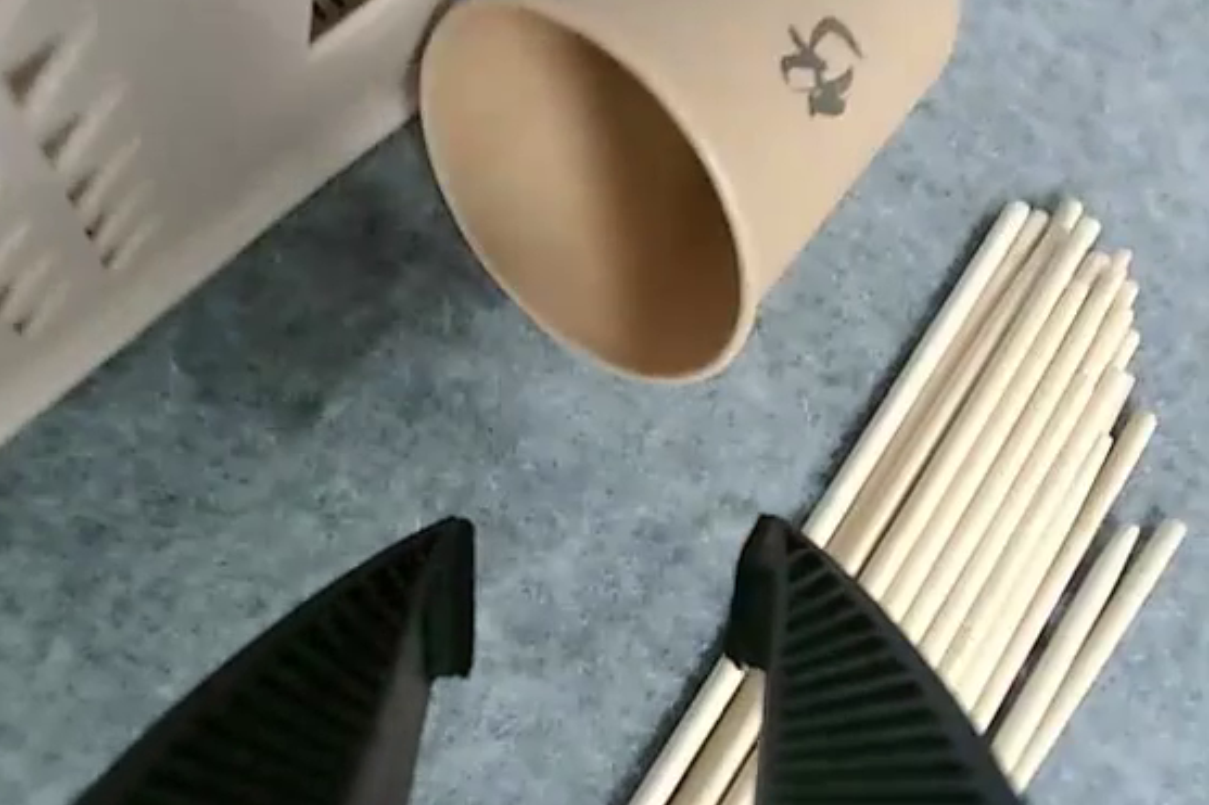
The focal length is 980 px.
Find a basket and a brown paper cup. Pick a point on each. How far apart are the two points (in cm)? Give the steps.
Basket: at (103, 53), depth ≈ 10.1 cm
Brown paper cup: at (680, 98), depth ≈ 14.1 cm
Gap in the image plane ≈ 6.5 cm
Depth gap = 14.1 - 10.1 = 4.0 cm
Total distance = sqrt(gap in the image plane^2 + depth gap^2) = sqrt(6.5^2 + 4.0^2) = 7.6 cm
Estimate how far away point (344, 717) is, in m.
0.092
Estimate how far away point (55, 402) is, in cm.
17.4
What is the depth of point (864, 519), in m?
0.216
